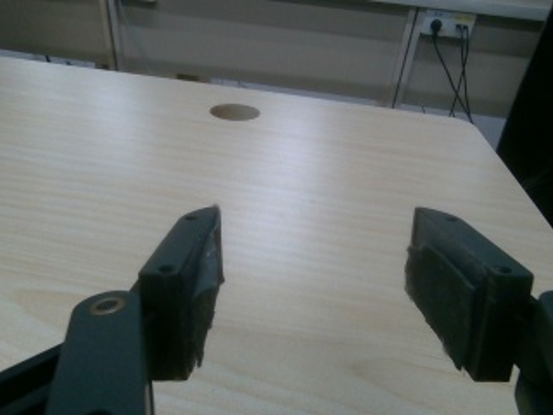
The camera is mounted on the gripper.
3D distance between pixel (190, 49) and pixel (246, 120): 139.6 cm
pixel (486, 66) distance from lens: 136.9 cm
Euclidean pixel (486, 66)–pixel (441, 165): 132.8 cm
